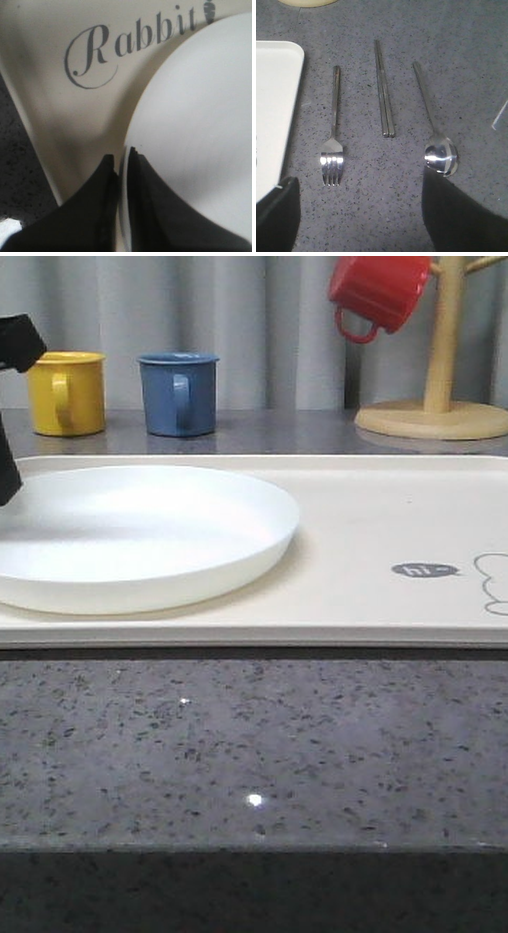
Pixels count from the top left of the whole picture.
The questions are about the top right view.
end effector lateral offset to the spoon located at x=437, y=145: Right 88 mm
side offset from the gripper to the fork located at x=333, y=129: Left 33 mm
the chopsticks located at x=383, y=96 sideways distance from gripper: Right 30 mm
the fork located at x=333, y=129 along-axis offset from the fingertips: 196 mm
